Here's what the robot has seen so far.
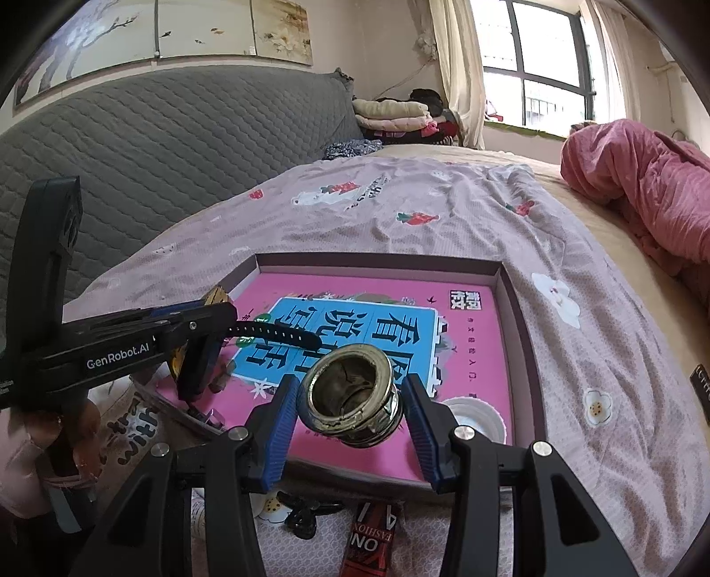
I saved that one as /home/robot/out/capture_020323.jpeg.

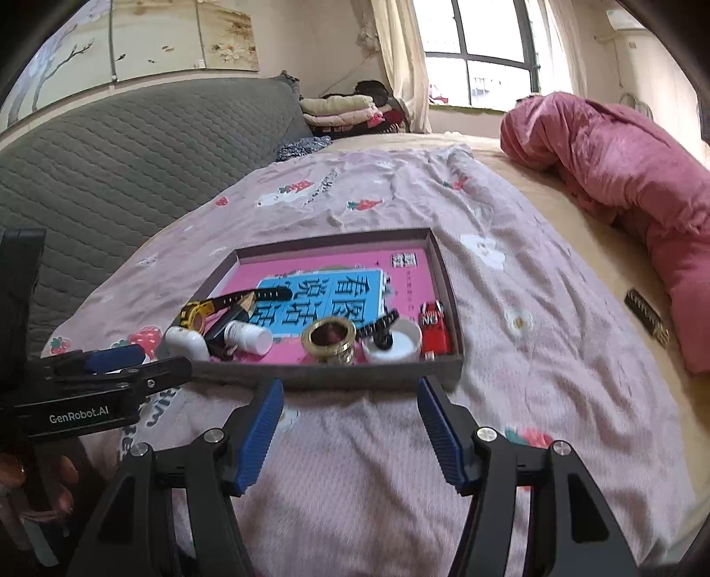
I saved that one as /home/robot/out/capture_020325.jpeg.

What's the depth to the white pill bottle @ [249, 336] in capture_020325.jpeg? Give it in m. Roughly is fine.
approximately 0.24 meters

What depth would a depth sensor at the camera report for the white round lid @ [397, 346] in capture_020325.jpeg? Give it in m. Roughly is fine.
approximately 0.23 meters

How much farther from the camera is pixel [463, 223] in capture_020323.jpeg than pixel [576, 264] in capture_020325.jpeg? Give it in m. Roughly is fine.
0.11 meters

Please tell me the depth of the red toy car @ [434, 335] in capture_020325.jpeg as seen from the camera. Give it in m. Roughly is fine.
approximately 0.22 meters

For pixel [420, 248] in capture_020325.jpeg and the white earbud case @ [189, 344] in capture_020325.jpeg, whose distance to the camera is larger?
pixel [420, 248] in capture_020325.jpeg

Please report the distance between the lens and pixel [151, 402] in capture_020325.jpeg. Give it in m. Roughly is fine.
approximately 0.22 meters

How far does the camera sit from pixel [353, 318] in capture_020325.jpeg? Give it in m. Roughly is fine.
approximately 0.28 meters

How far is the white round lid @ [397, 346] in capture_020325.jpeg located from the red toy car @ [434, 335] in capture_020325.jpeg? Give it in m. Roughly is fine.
approximately 0.03 meters

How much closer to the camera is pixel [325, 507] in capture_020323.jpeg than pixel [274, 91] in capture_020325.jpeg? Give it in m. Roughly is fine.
1.10 meters

